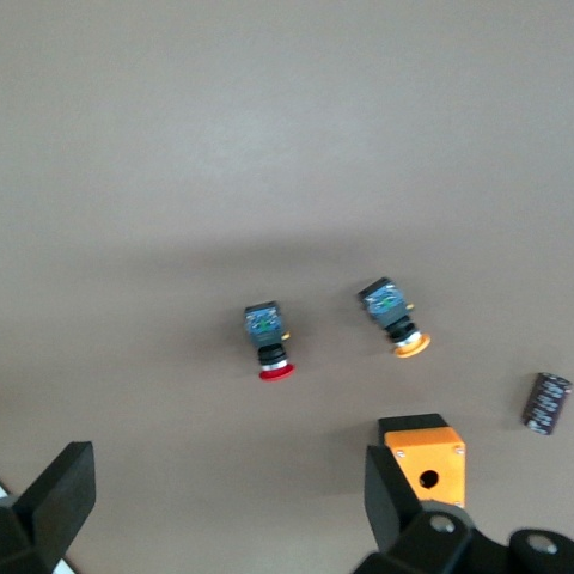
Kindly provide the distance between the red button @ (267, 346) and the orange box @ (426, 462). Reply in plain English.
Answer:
approx 19.8 centimeters
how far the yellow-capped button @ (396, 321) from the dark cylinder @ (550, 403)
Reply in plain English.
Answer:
It comes to 19.6 centimeters.
